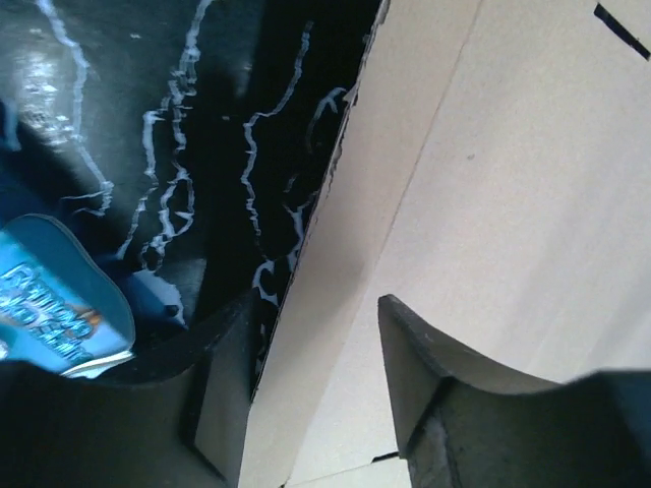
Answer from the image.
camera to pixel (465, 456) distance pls 6.6 cm
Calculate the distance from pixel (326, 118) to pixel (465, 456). 12.5 cm
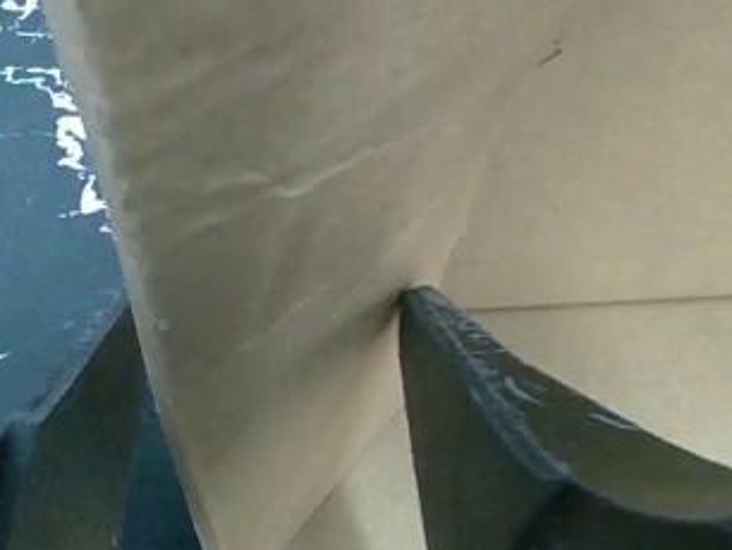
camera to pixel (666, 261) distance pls 20.9 cm
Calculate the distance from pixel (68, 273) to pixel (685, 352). 14.4 cm
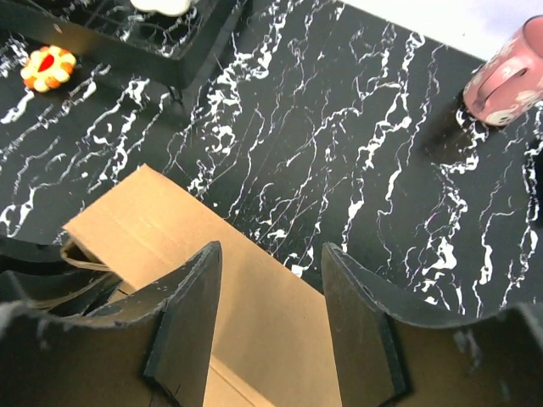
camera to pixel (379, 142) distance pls 44.9 cm
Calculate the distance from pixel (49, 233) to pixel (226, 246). 27.2 cm
